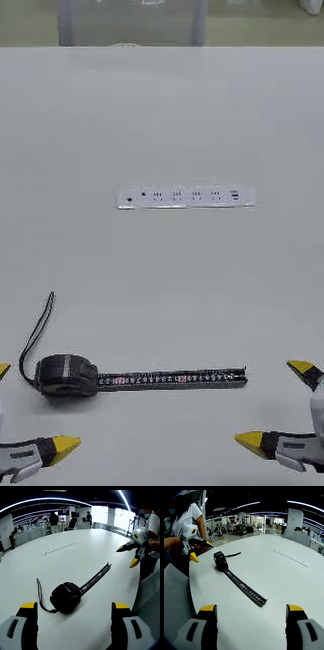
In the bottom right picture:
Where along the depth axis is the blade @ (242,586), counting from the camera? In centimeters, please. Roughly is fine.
about 25 cm

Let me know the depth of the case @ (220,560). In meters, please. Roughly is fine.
about 0.31 m

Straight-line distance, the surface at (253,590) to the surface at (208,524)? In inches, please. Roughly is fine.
about 261 in

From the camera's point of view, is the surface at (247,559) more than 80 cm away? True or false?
false

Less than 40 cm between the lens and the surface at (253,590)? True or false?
true

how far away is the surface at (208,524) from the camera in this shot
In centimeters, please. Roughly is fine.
about 456 cm

